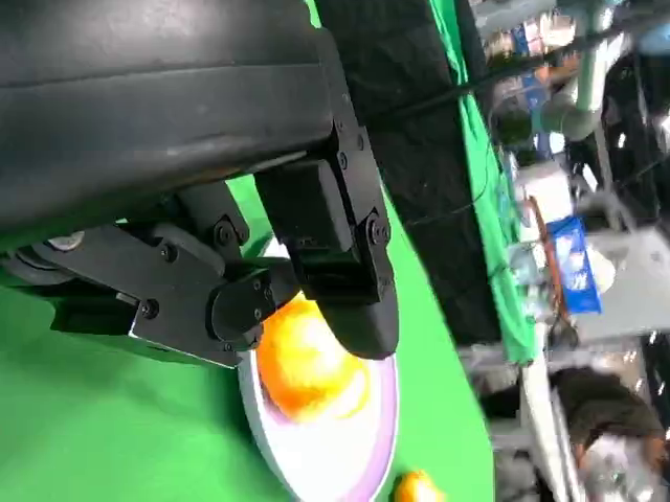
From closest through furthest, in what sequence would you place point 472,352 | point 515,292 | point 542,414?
point 515,292 < point 472,352 < point 542,414

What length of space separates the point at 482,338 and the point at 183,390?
94.7 centimetres

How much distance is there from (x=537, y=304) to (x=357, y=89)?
0.661 m

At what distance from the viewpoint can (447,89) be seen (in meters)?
0.761

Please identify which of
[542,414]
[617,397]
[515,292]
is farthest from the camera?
[617,397]

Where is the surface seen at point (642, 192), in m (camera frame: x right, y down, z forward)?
(3.825, -0.760, 5.173)

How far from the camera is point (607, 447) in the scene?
237.1cm

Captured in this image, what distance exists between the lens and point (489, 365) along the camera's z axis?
105.4cm

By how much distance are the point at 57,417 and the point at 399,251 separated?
1.409ft

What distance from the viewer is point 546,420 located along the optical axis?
4.122 ft

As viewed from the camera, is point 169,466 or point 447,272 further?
point 447,272

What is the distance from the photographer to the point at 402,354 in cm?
45.5

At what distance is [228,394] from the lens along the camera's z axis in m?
0.219

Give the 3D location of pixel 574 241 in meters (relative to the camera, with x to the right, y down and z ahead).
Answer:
(0.541, -0.027, 0.950)

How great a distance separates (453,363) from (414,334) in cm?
17.1

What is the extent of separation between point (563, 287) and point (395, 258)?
671 millimetres

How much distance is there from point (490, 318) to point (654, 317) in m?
0.587

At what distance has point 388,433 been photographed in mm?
327

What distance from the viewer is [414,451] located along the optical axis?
1.357 ft

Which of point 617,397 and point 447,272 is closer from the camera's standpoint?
point 447,272

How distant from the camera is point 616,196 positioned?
526.2cm

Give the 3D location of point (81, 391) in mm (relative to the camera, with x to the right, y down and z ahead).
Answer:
(-98, 53, 154)

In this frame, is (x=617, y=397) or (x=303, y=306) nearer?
(x=303, y=306)
